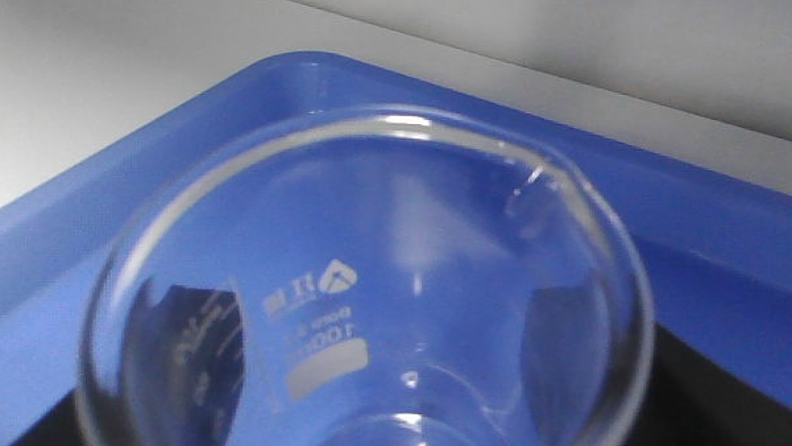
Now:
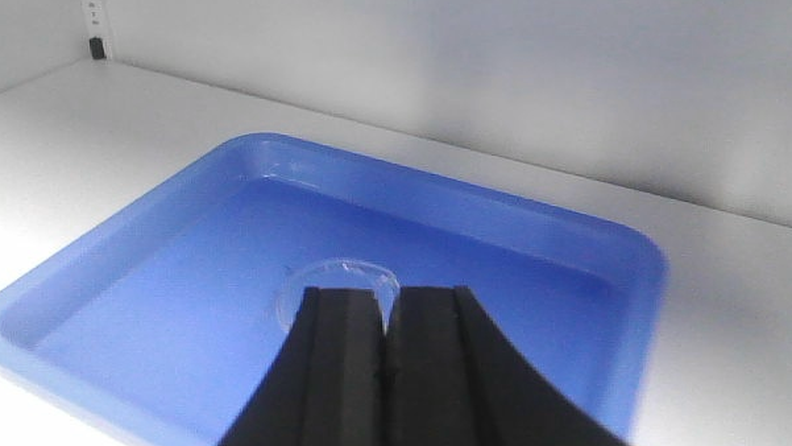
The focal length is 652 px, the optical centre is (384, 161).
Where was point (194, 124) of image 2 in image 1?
[226, 37]
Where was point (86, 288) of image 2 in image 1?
[42, 263]
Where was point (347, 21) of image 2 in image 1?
out of view
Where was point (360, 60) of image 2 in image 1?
out of view
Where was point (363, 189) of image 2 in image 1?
hidden
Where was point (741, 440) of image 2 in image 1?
out of view
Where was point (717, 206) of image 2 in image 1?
out of view
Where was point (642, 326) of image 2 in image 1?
out of view
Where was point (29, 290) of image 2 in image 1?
out of view
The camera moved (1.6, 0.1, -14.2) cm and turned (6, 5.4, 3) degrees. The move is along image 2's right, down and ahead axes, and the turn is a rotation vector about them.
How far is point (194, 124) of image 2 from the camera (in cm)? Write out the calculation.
Match in image 1: (226, 37)
Lens distortion: small
With the camera's turn undone = (226, 37) rotated by (-6, -5.4, -3) degrees = (157, 114)
Disparity in x = 157 − 194 = -37 px
Pixels from centre = 157 − 384 = -227 px
Depth = (focal length × move right − pixels from centre × move ahead) / disparity = (652 × 1.6 − (-227) × (-14.2)) / (-37) = (1043.2 − 3223.4) / (-37) = -2180.2 / (-37) = 58.9 cm
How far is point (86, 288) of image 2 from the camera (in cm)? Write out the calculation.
Match in image 1: (42, 263)
Lens distortion: small
With the camera's turn undone = (42, 263) rotated by (-6, -5.4, -3) degrees = (-42, 364)
Disparity in x = -42 − 86 = -128 px
Pixels from centre = -42 − 384 = -426 px
Depth = (focal length × move right − pixels from centre × move ahead) / disparity = (652 × 1.6 − (-426) × (-14.2)) / (-128) = (1043.2 − 6049.2) / (-128) = -5006 / (-128) = 39.1 cm
